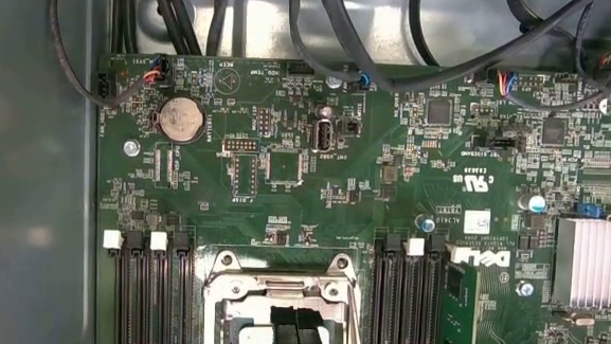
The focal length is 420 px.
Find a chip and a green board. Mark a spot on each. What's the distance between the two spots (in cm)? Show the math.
Chip: pixel (553, 125), depth ≈ 20.6 cm
Green board: pixel (449, 154), depth ≈ 20.6 cm
Gap in the image plane ≈ 5.4 cm
Depth gap = 20.6 − 20.6 = 0.0 cm
Distance = √(gap in the image plane² + depth gap²) = √(5.4² + 0.0²) = 5.4 cm
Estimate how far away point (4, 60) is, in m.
0.13
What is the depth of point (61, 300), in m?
0.17
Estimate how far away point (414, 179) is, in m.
0.21
